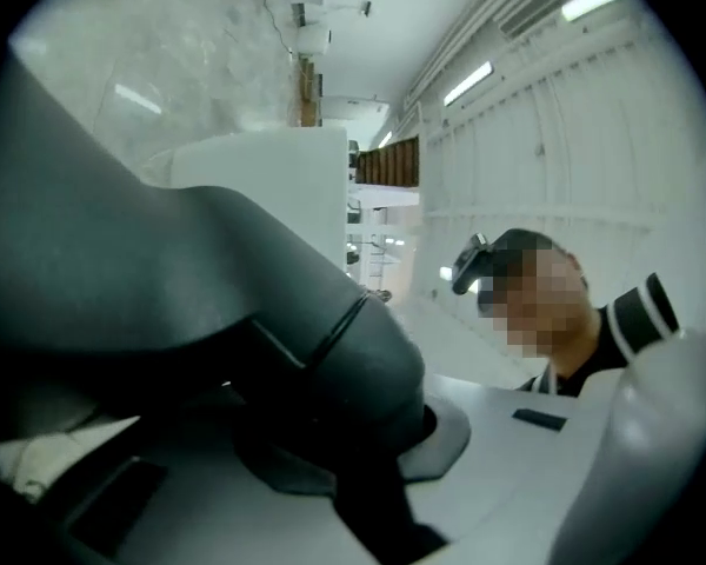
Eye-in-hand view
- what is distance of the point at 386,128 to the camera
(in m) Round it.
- 5.0 m.
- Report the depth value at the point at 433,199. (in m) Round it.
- 3.7 m.
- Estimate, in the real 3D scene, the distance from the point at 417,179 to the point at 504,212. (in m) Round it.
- 2.6 m.
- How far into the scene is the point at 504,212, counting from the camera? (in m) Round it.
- 2.1 m.
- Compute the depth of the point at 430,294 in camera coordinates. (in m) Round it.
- 4.0 m.
